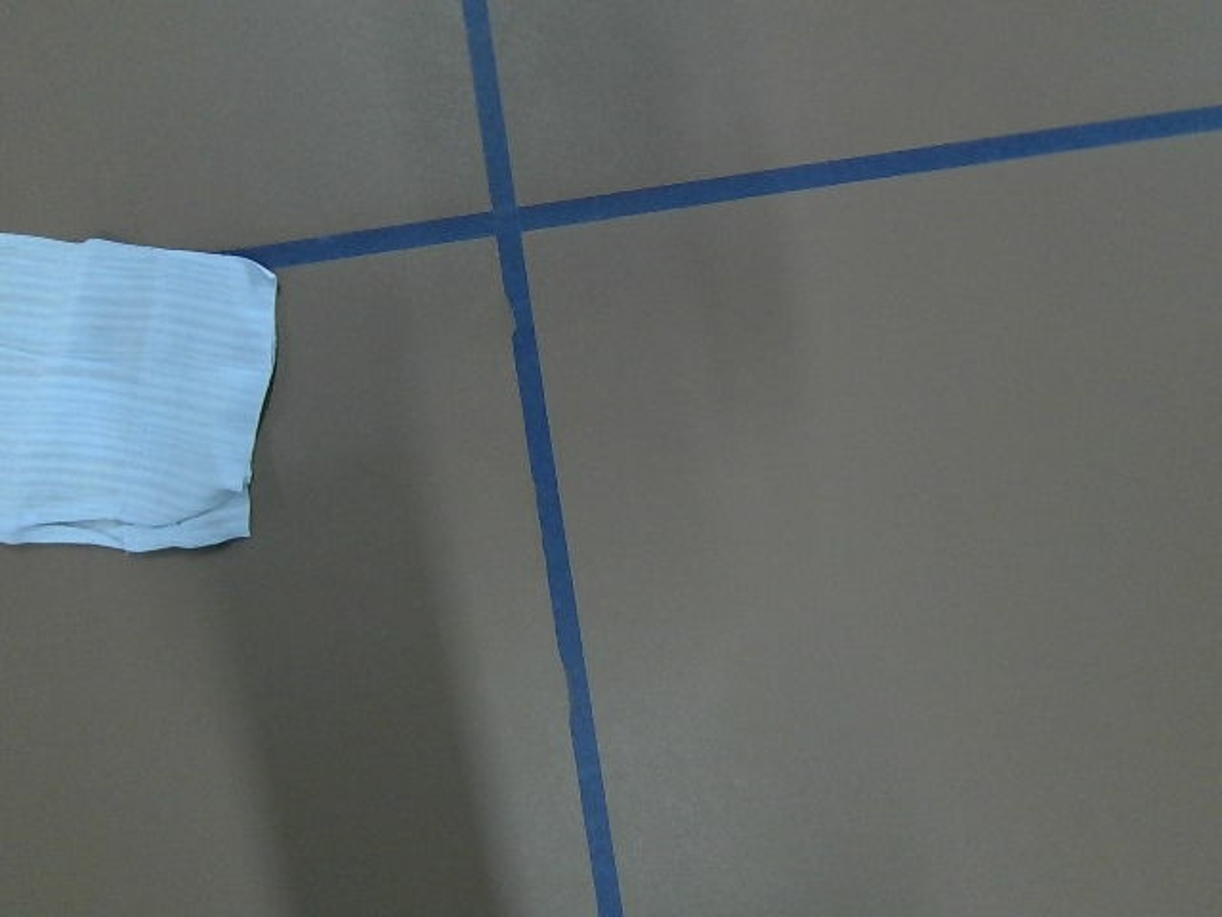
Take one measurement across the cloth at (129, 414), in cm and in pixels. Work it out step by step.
Physical size ≈ 12.1 cm
Opposite edges: (122, 546), (140, 247)
Size in pixels = √((140 - 122)² + (546 - 247)²) = 300 px
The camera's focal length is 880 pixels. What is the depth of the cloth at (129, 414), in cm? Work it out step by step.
Distance from the camera = focal length · physical size / size in pixels = 880 · 12.1 / 300 = 35.5 cm
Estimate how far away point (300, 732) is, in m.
0.360
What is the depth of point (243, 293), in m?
0.354
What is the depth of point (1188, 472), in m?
0.366
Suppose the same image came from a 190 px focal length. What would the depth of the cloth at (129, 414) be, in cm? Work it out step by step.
Distance from the camera = focal length · physical size / size in pixels = 190 · 12.1 / 300 = 7.7 cm
